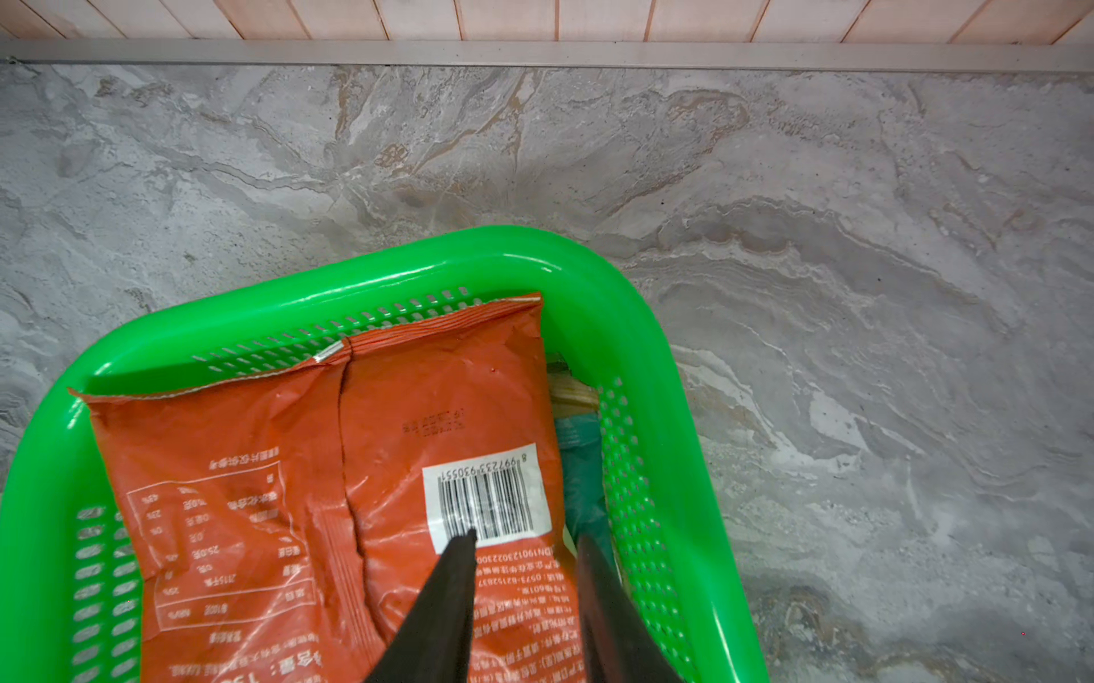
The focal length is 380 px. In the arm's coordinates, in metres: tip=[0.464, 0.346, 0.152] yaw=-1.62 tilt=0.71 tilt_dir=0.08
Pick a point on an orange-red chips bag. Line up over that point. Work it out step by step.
Orange-red chips bag: at (453, 463)
Going straight down, the gripper lands at: (544, 509)
Gap right in the image ≈ -0.036 m
Gap up in the image ≈ 0.016 m
Image right, in the arm's axes = (cos(yaw), sin(yaw)) = (cos(-1.62), sin(-1.62)) = (-0.049, -0.999)
Image up, in the arm's axes = (-sin(yaw), cos(yaw)) = (0.999, -0.049)
Move = gap right × image right + gap up × image up = -0.036 × (-0.049, -0.999) + 0.016 × (0.999, -0.049) = (0.018, 0.035) m
Target = tip + move = (0.464, 0.346) + (0.018, 0.035) = (0.482, 0.381) m
Length of the move = √(0.018² + 0.035²) = 0.039 m
Lined up already (within 0.02 m)? 0.039 ≥ 0.02, so no
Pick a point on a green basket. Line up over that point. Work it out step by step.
Green basket: at (621, 333)
Going straight down, the gripper lands at: (544, 509)
Gap right in the image ≈ 0.031 m
Gap up in the image ≈ 0.064 m
Image right, in the arm's axes = (cos(yaw), sin(yaw)) = (cos(-1.62), sin(-1.62)) = (-0.049, -0.999)
Image up, in the arm's axes = (-sin(yaw), cos(yaw)) = (0.999, -0.049)
Move = gap right × image right + gap up × image up = 0.031 × (-0.049, -0.999) + 0.064 × (0.999, -0.049) = (0.062, -0.034) m
Target = tip + move = (0.464, 0.346) + (0.062, -0.034) = (0.526, 0.312) m
Length of the move = √(0.062² + (-0.034)²) = 0.071 m
Lined up already (within 0.02 m)? 0.071 ≥ 0.02, so no
